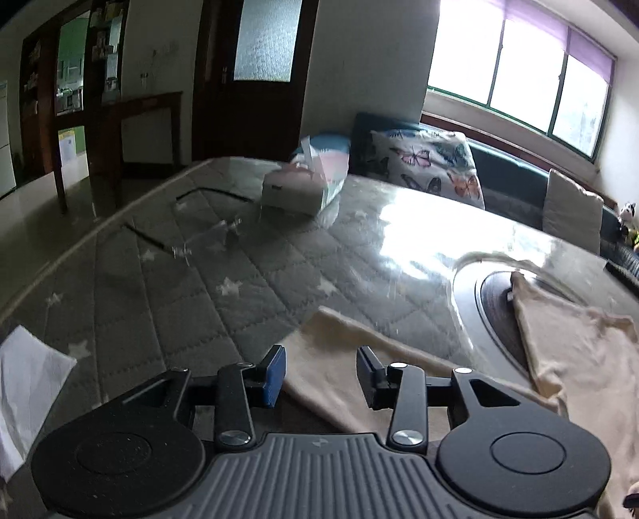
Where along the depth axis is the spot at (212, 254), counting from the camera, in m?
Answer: 0.28
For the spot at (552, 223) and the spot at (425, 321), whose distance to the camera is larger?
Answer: spot at (552, 223)
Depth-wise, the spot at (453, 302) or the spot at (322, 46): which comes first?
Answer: spot at (453, 302)
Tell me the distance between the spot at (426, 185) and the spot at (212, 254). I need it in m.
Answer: 1.32
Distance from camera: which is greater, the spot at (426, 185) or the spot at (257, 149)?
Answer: spot at (257, 149)
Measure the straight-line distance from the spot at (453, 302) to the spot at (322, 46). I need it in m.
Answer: 1.90
